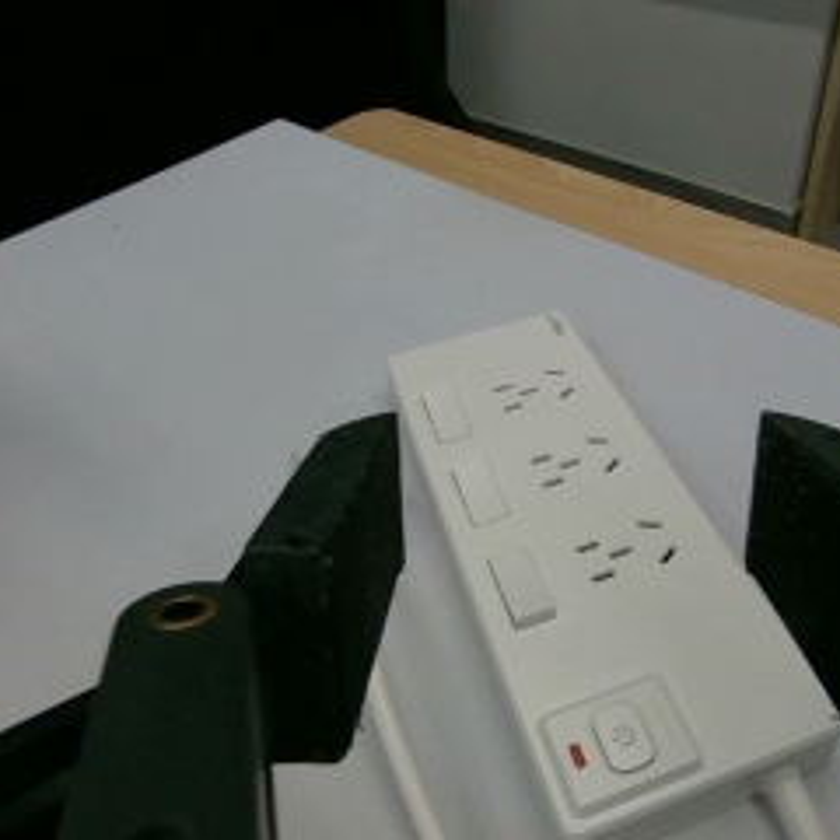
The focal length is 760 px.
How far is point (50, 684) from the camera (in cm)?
26.1
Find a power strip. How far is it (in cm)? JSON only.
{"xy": [666, 698], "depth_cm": 21.6}
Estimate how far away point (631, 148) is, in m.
1.575
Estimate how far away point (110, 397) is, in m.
0.372
